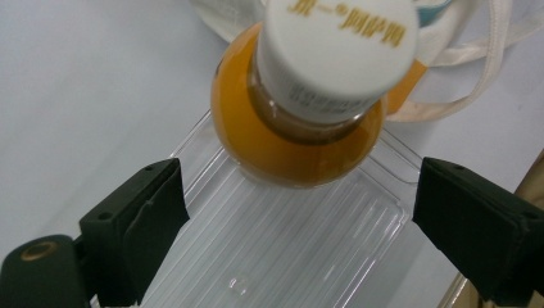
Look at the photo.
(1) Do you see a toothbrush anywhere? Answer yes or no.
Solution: No
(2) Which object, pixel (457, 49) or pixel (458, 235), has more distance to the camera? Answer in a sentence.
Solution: Pixel (457, 49), it's more distant.
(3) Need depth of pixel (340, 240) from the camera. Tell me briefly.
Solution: 21.4 cm.
